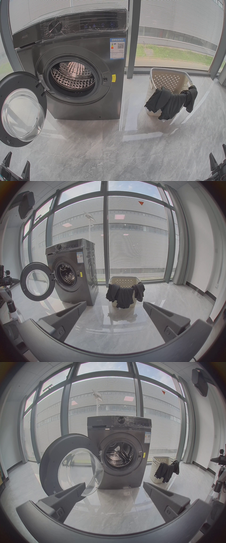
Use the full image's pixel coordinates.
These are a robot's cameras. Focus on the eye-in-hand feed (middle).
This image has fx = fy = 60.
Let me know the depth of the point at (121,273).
1.290 m.
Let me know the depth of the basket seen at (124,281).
0.869 m.
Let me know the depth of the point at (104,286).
1.240 m.
